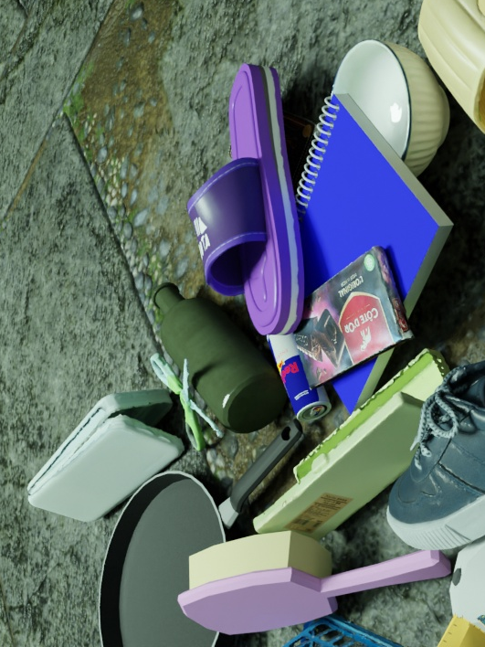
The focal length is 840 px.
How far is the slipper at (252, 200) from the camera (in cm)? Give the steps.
Edges: (241, 66), (277, 334)
Actual size parallel to the image plane: about 24.4 cm
Apparent size = sqrt((277 - 241)^2 + (334 - 66)^2) = 270 px
Distance from the camera = focal length * actual size / apparent size = 840 * 24.4 / 270 = 75.9 cm
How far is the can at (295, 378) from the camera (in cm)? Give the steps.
Edges: (283, 335), (316, 421)
Actual size parallel to the image plane: about 8.4 cm
Apparent size = sqrt((316 - 283)^2 + (421 - 335)^2) = 92 px
Distance from the camera = focal length * actual size / apparent size = 840 * 8.4 / 92 = 76.7 cm
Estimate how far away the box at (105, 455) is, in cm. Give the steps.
Edges: (30, 504), (169, 393)
Actual size parallel to the image plane: about 20.0 cm
Apparent size = sqrt((169 - 30)^2 + (504 - 393)^2) = 178 px
Distance from the camera = focal length * actual size / apparent size = 840 * 20.0 / 178 = 94.4 cm
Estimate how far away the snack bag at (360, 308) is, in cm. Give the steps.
Edges: (295, 343), (397, 289)
Actual size parallel to the image plane: about 9.3 cm
Apparent size = sqrt((397 - 295)^2 + (343 - 289)^2) = 115 px
Distance from the camera = focal length * actual size / apparent size = 840 * 9.3 / 115 = 67.9 cm
